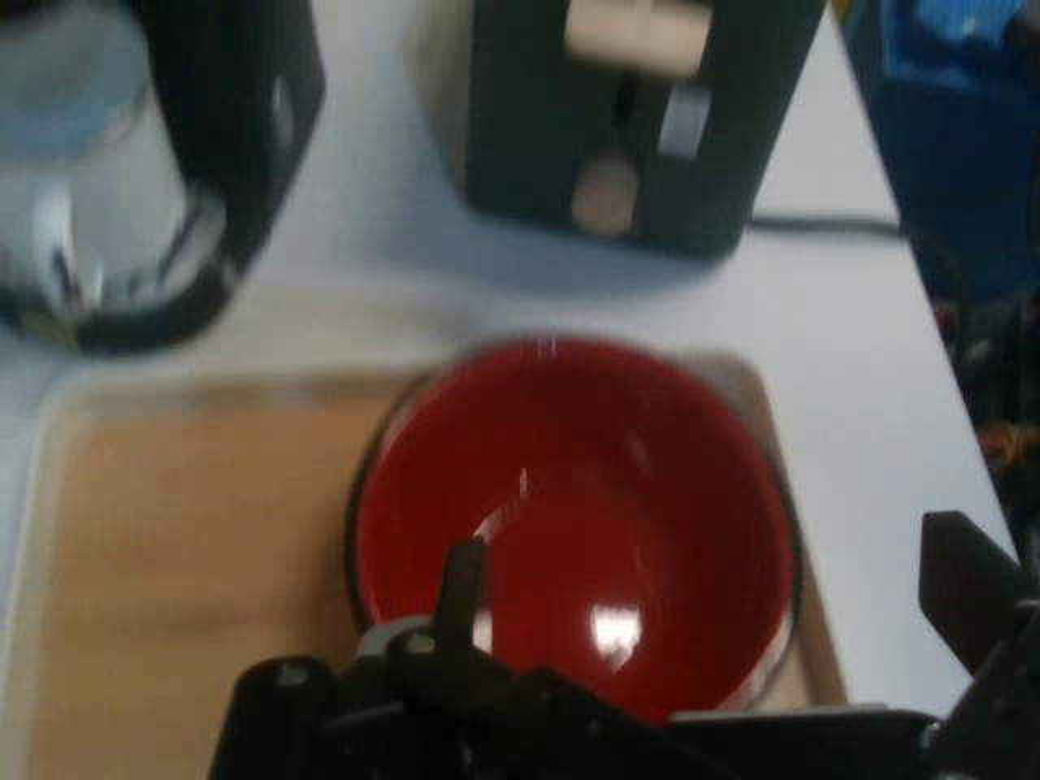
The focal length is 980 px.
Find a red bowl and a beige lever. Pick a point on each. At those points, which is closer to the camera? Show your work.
Red bowl: at (623, 499), depth ≈ 39.3 cm
Beige lever: at (658, 39), depth ≈ 33.8 cm
Depths: 33.8 < 39.3
Answer: beige lever
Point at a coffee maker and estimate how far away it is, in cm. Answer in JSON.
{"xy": [156, 117], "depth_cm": 38.9}
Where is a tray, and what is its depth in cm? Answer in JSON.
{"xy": [182, 551], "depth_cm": 37.9}
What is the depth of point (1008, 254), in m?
1.077
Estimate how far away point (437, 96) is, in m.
0.515
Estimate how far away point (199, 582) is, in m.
0.374
